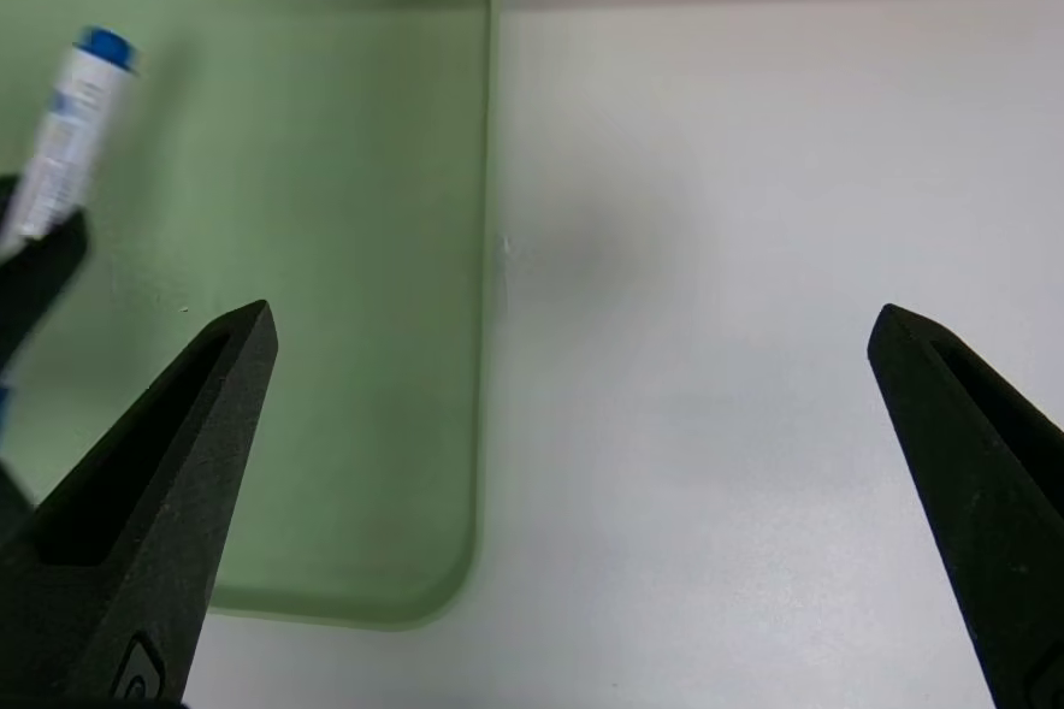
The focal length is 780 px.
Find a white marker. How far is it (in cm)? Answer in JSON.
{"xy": [96, 69], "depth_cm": 23.7}
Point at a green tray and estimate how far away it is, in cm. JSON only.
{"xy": [289, 189], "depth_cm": 29.6}
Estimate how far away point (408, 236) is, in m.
0.289
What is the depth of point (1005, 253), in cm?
26.1
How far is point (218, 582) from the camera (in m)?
0.301
